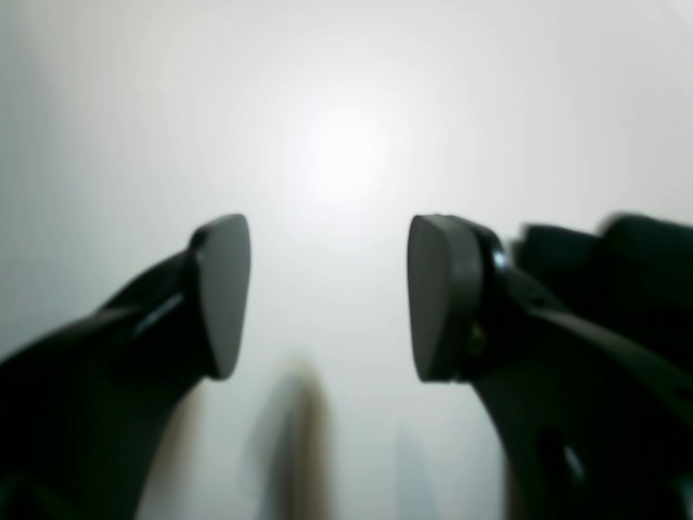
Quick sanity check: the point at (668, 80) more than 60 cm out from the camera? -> nope
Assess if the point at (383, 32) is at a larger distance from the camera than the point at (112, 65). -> yep
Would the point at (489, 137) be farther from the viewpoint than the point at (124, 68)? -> yep
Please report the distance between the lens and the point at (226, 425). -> 17.3 cm
